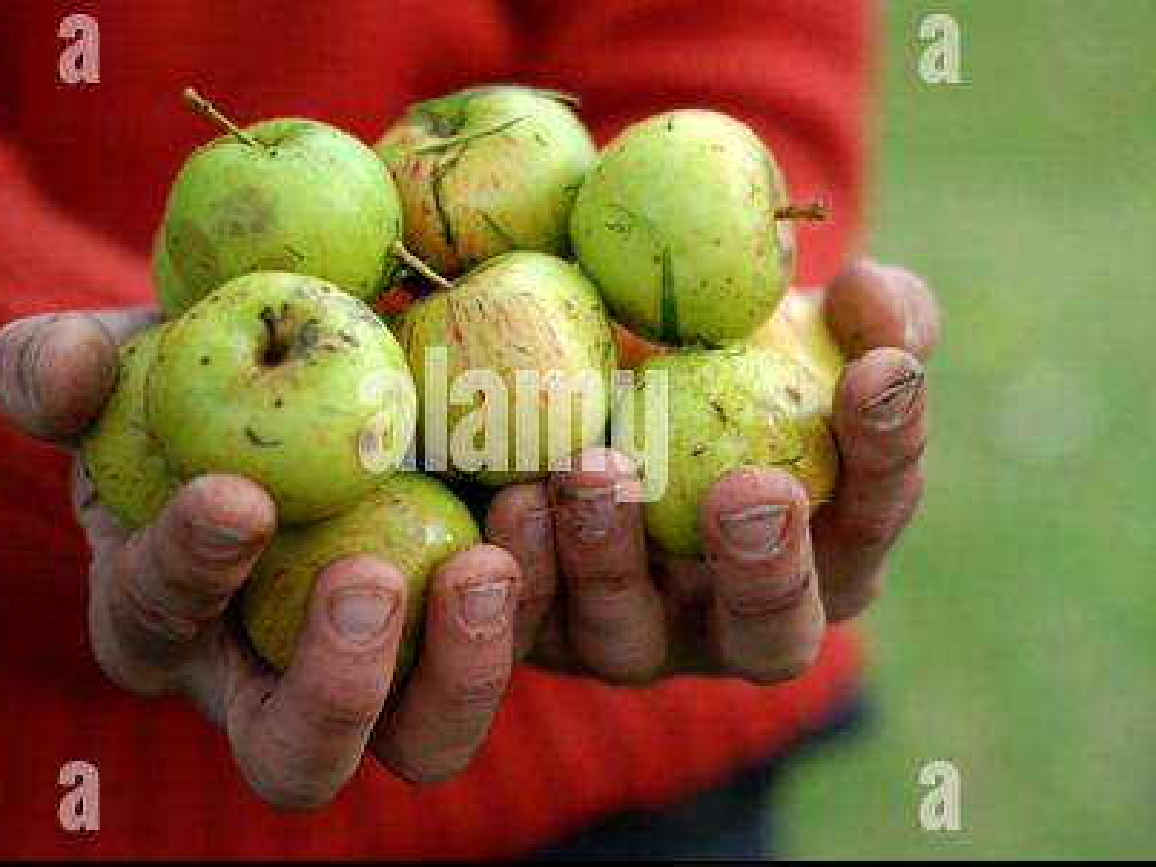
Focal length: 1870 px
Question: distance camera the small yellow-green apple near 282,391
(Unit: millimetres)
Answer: ~419mm

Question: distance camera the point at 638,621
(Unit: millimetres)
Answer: ~482mm

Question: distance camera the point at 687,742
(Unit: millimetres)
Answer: ~586mm

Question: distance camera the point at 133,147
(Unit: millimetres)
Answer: ~584mm

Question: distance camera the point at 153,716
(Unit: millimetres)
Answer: ~565mm

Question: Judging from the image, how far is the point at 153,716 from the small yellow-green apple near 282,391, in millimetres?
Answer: ~181mm

